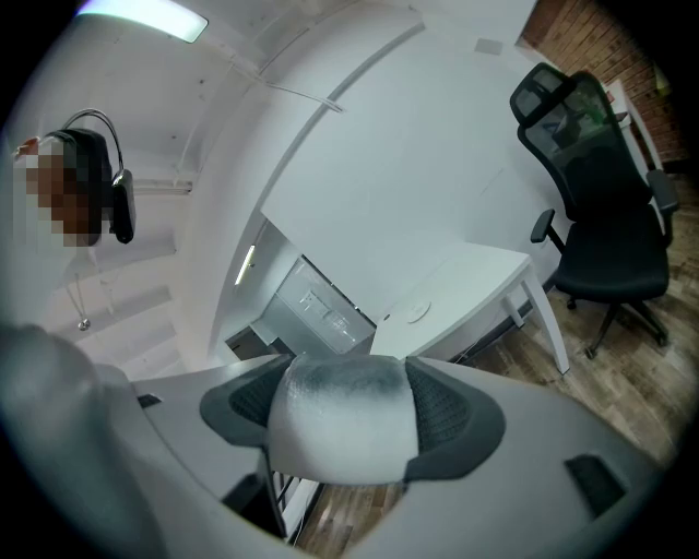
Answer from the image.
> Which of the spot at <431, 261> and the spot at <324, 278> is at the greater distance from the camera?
My answer is the spot at <324, 278>.
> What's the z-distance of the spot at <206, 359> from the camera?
The depth is 2.96 m.
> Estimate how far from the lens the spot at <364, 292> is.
Close to 1.23 m.
